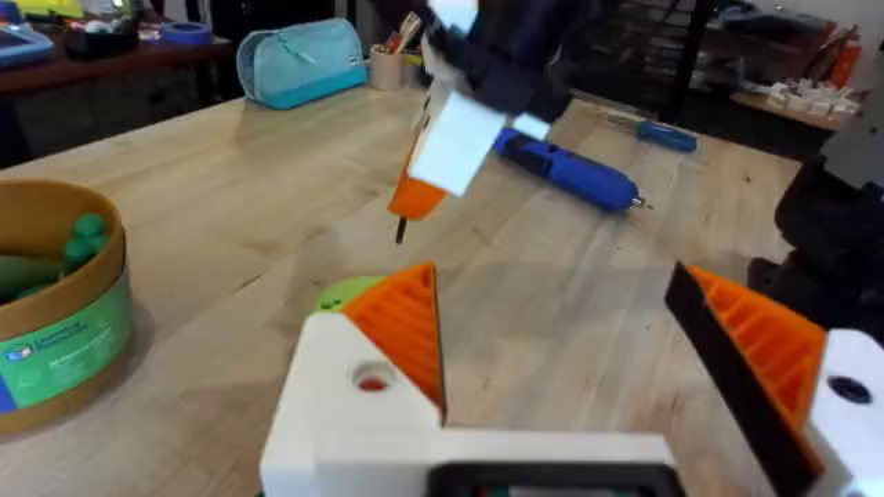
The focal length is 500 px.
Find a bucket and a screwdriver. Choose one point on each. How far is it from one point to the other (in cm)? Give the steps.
Bucket: pixel (55, 318), depth ≈ 26.3 cm
Screwdriver: pixel (573, 171), depth ≈ 61.3 cm
Gap in the image plane ≈ 38.9 cm
Depth gap = 61.3 - 26.3 = 35.0 cm
Straight-line distance = sqrt(gap in the image plane^2 + depth gap^2) = sqrt(38.9^2 + 35.0^2) = 52.3 cm
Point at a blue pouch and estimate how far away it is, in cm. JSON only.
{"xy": [297, 62], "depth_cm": 75.0}
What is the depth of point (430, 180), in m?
0.265
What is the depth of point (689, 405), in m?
0.370
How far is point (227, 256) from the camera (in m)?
0.447
